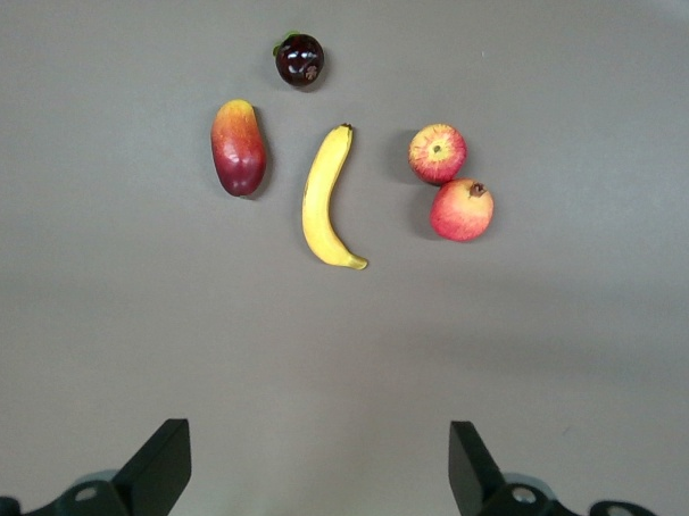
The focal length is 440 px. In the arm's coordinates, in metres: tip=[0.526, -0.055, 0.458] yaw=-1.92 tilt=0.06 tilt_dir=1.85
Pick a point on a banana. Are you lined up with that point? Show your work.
Banana: at (322, 238)
Going straight down, the gripper lands at: (356, 280)
Error right in the image ≈ -0.043 m
Error up in the image ≈ 0.061 m
Image right, in the arm's axes = (cos(yaw), sin(yaw)) = (cos(-1.92), sin(-1.92)) = (-0.342, -0.940)
Image up, in the arm's axes = (-sin(yaw), cos(yaw)) = (0.940, -0.342)
Move = error right × image right + error up × image up = -0.043 × (-0.342, -0.940) + 0.061 × (0.940, -0.342) = (0.072, 0.020) m
Target = tip + move = (0.526, -0.055) + (0.072, 0.020) = (0.598, -0.035) m
Distance to move = √(0.072² + 0.020²) = 0.075 m
Lined up (within 0.02 m)? 0.075 ≥ 0.02, so no
